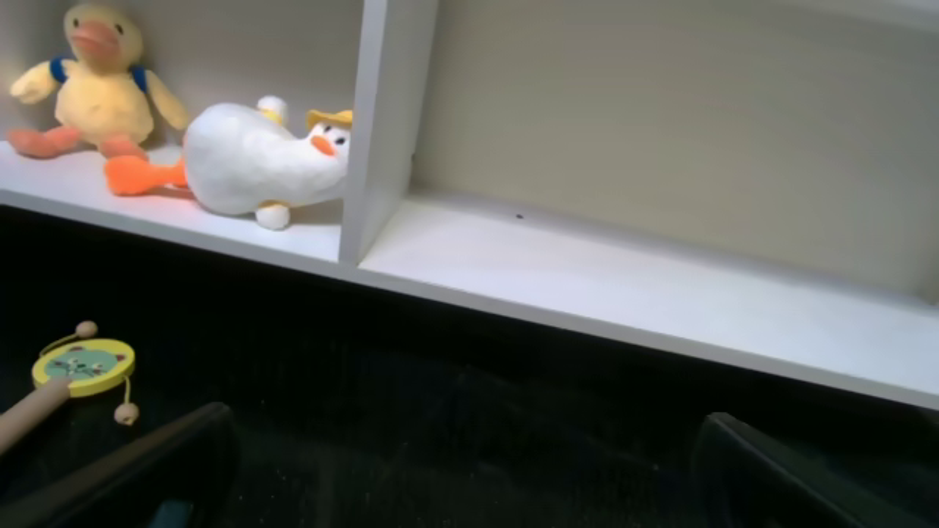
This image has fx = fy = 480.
the plush duck @ (x=256, y=170) side relative to gripper (left/right) = left
gripper advance to level with the plush duck @ (x=256, y=170) (m) = 0.236
